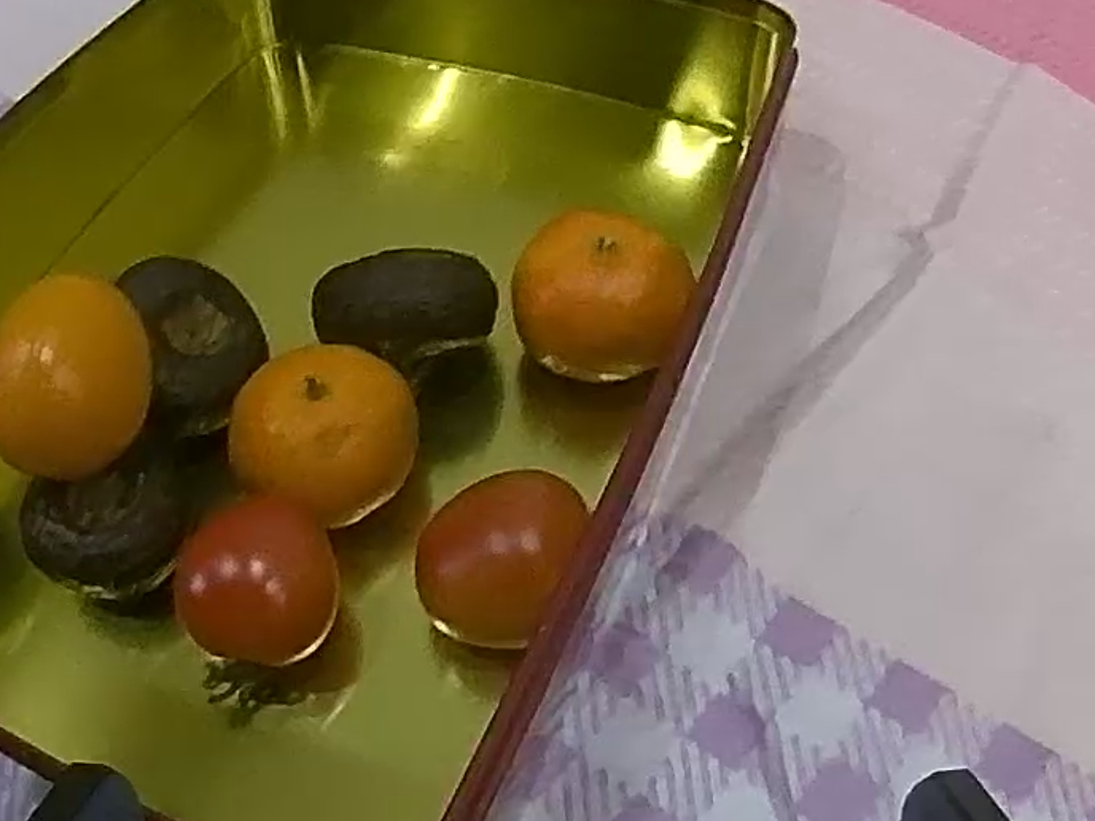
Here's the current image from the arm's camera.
Who's closer to the camera, the orange near (322, 422) or the gold metal tray near (314, 99)?
Answer: It looks like the orange is nearer.
How wide does the orange near (322, 422) measure?
Answer: I'd put it at 3.7 centimeters.
From where this photo was taken, how far away is the red tomato near (490, 559)?
Answer: 16.8 centimeters, roughly.
